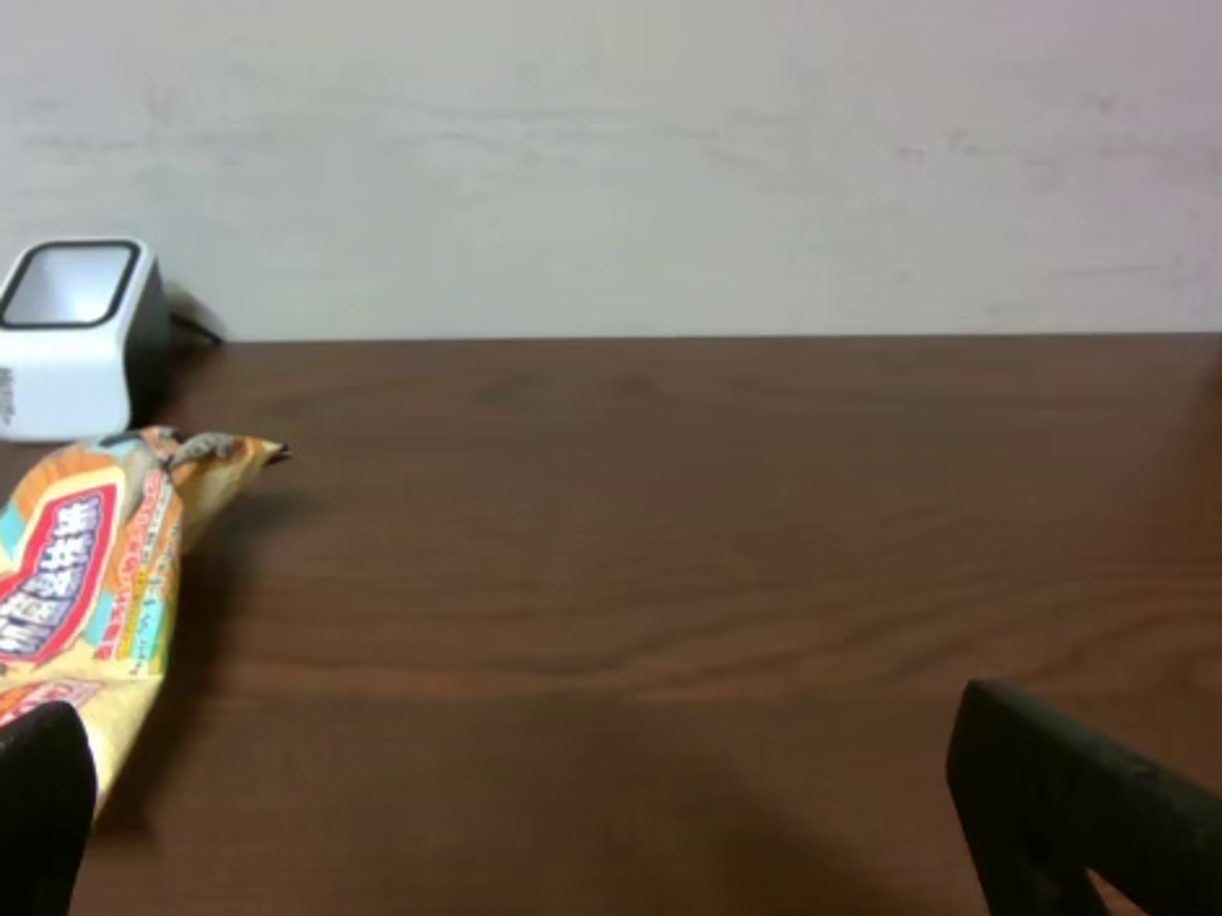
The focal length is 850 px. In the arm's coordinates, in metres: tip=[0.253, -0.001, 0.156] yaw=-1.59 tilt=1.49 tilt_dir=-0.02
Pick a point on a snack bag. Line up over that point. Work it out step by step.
Snack bag: at (35, 631)
Spot straight below the gripper: below the image
Offset right in the image: about -0.170 m
Offset up in the image: about 0.167 m
Image right, in the arm's axes = (cos(yaw), sin(yaw)) = (cos(-1.59), sin(-1.59)) = (-0.019, -1.000)
Image up, in the arm's axes = (-sin(yaw), cos(yaw)) = (1.000, -0.019)
Move = offset right * image right + offset up * image up = -0.170 * (-0.019, -1.000) + 0.167 * (1.000, -0.019) = (0.170, 0.167) m
Goal = tip + move = (0.253, -0.001) + (0.170, 0.167) = (0.423, 0.166) m
Length of the move = sqrt(0.170^2 + 0.167^2) = 0.238 m
Lined up already (within 0.02 m)? 0.238 >= 0.02, so no
